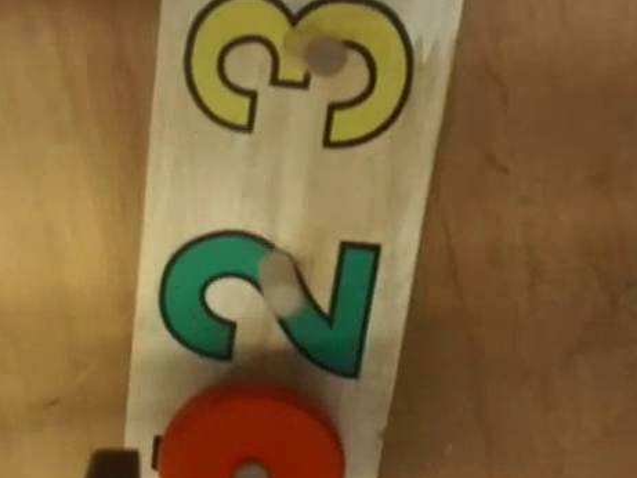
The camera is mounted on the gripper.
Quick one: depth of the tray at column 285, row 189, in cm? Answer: The tray at column 285, row 189 sits about 20.3 cm away.
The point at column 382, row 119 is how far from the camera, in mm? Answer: Depth: 202 mm.
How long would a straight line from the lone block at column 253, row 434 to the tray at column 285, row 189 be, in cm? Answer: It's about 4.9 cm.
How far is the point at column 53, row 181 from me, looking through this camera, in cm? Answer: Roughly 19.9 cm.
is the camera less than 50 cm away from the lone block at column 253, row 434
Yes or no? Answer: Yes.
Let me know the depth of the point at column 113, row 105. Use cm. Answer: Maybe 19.7 cm.
